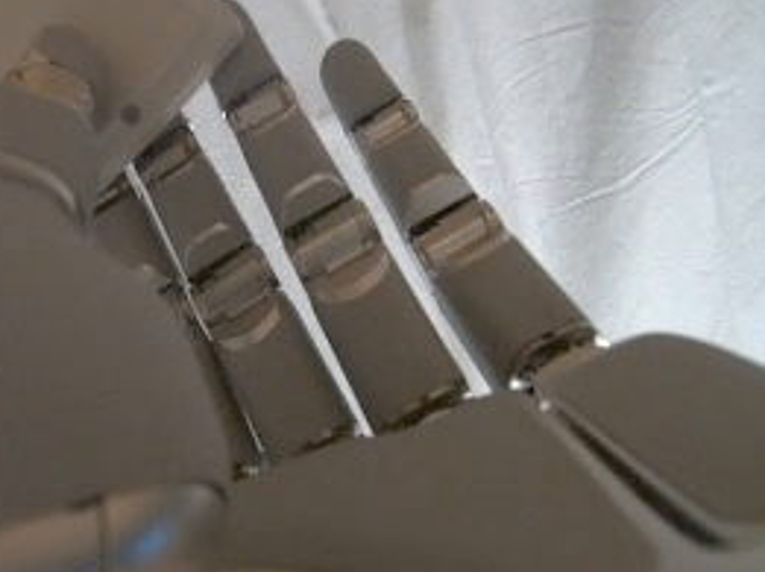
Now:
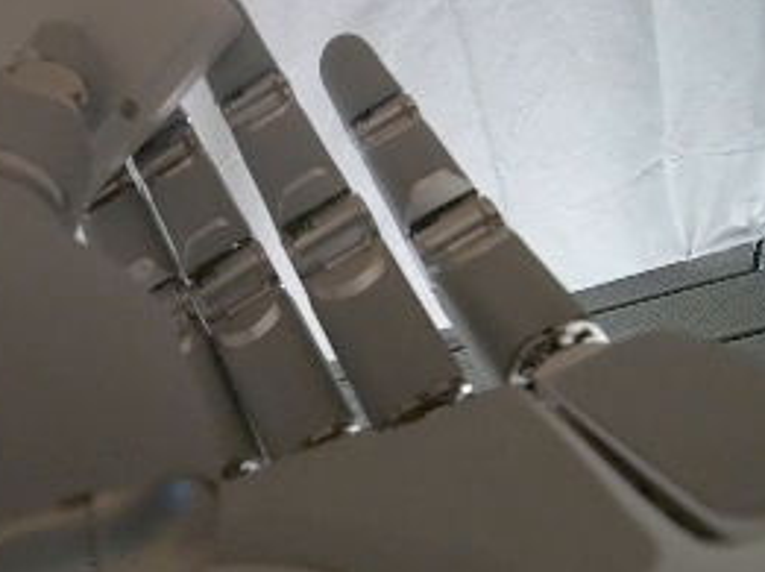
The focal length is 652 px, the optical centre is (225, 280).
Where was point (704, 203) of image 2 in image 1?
out of view
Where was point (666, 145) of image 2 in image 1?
out of view
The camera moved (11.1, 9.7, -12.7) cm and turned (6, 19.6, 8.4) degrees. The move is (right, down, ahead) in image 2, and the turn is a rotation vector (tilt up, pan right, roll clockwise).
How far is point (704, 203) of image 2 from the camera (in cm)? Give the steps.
In image 1: out of view, so can't triangulate
Depth by eye: about 90.5 cm
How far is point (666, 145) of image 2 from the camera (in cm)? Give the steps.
In image 1: out of view, so can't triangulate
Depth by eye: about 85.5 cm
